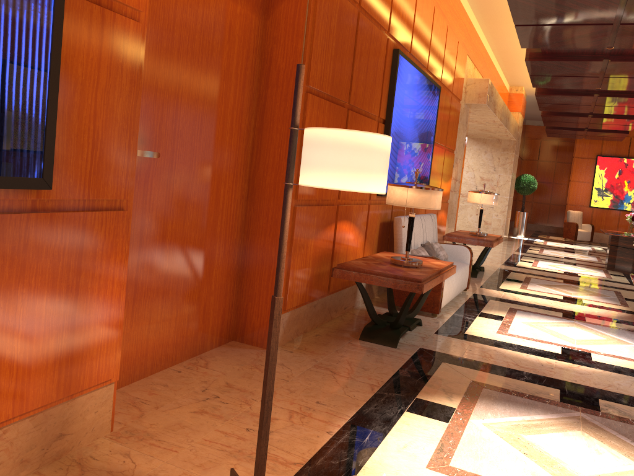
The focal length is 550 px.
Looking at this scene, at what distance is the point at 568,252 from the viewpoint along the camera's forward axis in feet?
44.7

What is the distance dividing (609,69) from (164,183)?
7.54m

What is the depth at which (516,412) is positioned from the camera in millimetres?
3272

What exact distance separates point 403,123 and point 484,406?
3.34 meters

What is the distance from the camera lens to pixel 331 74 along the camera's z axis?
414cm

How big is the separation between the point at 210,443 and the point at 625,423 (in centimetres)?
247

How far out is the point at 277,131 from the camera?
386cm

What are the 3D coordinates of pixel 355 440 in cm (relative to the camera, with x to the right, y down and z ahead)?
(19, 111, 271)

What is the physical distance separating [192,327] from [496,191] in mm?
12899

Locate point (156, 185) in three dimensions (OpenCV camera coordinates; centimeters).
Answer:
(-90, -17, 309)

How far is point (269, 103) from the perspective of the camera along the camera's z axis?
3.88 meters

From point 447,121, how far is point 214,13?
5.38 meters

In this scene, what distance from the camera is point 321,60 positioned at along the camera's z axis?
3947mm

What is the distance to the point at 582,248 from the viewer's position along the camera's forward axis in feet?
50.4

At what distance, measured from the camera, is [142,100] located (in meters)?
2.90

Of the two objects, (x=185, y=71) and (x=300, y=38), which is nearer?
(x=185, y=71)

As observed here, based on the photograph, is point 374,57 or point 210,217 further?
point 374,57

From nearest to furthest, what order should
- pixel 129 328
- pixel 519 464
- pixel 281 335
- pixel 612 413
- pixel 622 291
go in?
pixel 519 464, pixel 129 328, pixel 612 413, pixel 281 335, pixel 622 291

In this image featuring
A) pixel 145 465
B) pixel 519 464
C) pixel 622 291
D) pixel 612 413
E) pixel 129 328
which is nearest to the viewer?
pixel 145 465

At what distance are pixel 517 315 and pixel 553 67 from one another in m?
4.44

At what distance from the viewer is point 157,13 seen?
2923 millimetres

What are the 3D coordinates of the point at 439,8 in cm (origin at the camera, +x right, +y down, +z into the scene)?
(155, -262, 693)
